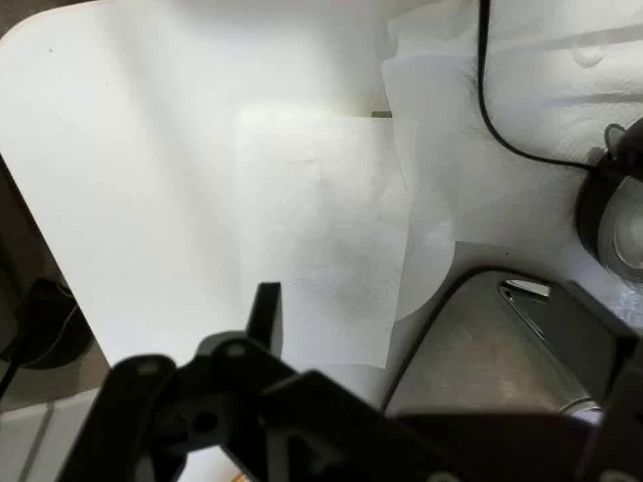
- distance camera to the surface at x=508, y=302 (inches): 19
- distance camera to the surface at x=574, y=67 (inches): 17
- distance camera to the surface at x=252, y=38 (inches): 15
- distance camera to the surface at x=16, y=223 (inches): 41
- distance camera to the surface at x=613, y=227 (inches): 19
